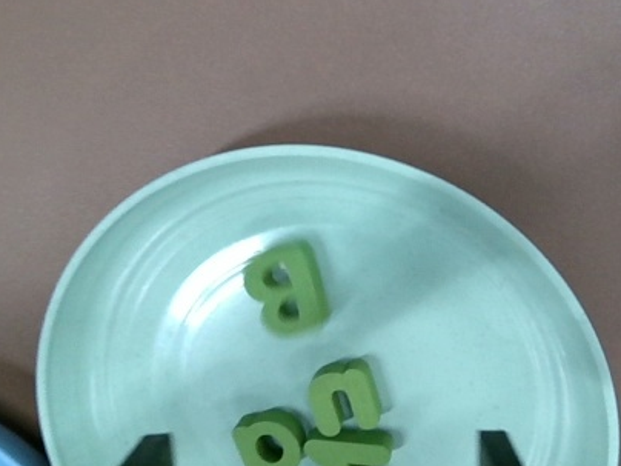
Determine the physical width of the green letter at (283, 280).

0.024 m

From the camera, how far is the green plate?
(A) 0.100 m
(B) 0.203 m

B

